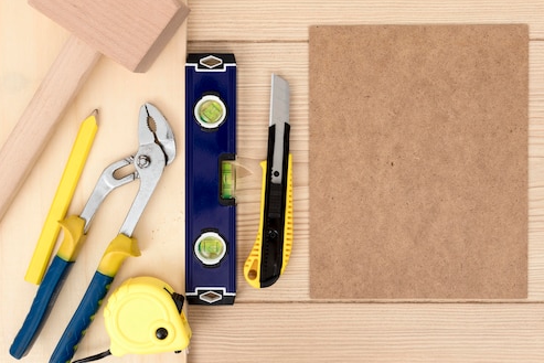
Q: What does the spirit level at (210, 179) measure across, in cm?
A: ~4.6 cm.
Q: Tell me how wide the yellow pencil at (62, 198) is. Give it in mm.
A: ~14 mm.
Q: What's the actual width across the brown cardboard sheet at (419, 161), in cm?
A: ~20.7 cm.
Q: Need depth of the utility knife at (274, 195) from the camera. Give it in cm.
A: ~82.5 cm.
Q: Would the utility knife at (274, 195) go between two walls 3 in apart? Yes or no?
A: Yes.
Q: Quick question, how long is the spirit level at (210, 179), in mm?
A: ~232 mm.
